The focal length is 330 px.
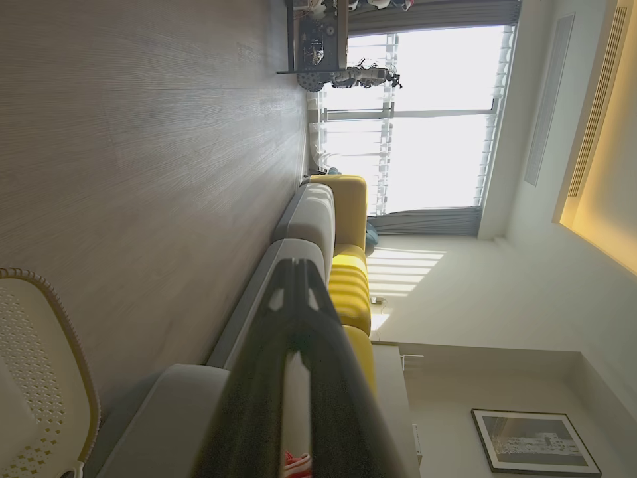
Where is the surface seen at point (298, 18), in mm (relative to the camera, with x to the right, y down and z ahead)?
(-178, -1995, 2824)

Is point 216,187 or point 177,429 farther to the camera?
point 216,187

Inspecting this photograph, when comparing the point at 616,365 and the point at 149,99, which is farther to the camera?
the point at 616,365

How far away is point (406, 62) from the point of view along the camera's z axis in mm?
3520

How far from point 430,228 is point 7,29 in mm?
4225

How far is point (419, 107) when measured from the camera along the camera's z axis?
3739 mm

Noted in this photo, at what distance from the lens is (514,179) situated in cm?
393.2

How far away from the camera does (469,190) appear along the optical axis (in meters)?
4.151

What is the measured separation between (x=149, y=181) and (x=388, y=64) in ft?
11.381

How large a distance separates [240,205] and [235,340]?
1.982 feet

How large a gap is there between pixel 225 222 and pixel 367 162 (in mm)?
3016

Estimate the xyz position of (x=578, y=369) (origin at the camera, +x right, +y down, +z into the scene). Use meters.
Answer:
(2.021, 1.015, 2.538)

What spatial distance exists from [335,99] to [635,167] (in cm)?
280.7

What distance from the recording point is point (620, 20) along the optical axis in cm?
251.7

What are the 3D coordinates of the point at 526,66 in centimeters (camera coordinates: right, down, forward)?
(222.9, -185.6, 341.6)

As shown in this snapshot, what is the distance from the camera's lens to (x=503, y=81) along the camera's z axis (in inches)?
140.38

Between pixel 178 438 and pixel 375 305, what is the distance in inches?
94.83

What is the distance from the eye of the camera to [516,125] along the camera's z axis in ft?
12.081

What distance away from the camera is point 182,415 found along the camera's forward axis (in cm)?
58.1

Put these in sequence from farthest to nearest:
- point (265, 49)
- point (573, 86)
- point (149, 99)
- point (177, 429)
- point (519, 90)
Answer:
point (519, 90) > point (573, 86) > point (265, 49) > point (149, 99) > point (177, 429)

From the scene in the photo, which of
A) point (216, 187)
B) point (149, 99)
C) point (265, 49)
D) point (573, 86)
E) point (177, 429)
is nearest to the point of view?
point (177, 429)

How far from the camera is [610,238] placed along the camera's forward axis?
2830 millimetres

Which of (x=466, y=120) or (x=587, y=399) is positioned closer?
(x=587, y=399)
